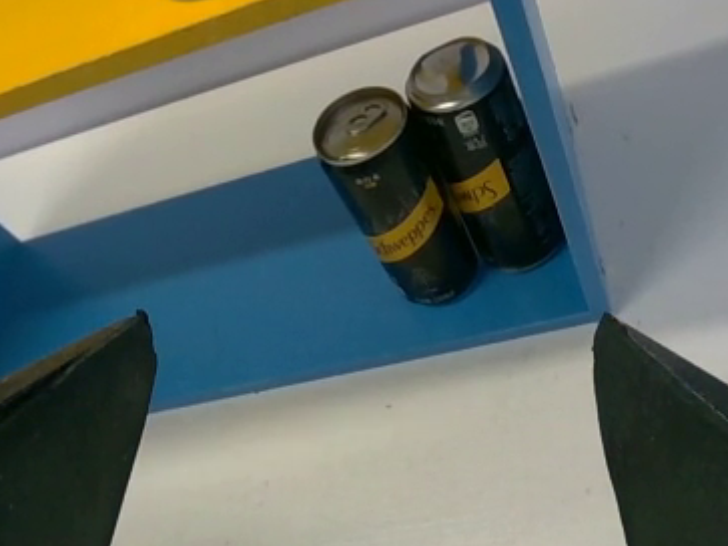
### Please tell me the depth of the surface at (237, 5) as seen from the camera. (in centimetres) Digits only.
30.4

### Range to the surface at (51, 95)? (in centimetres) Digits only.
33.7

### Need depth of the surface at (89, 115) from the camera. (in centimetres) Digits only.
81.1

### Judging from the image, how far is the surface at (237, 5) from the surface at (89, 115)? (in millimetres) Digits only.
560

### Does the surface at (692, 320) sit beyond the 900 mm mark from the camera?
Nope.

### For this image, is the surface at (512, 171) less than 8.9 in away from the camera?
Nope.

